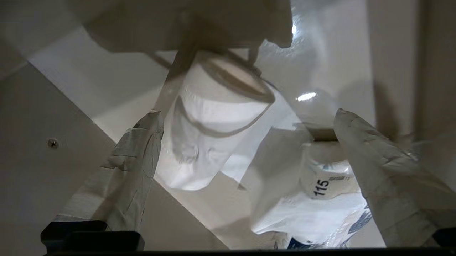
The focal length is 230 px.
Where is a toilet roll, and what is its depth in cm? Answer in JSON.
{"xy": [223, 100], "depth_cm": 15.2}
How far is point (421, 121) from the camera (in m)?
0.200
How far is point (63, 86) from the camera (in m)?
0.193
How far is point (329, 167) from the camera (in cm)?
20.5
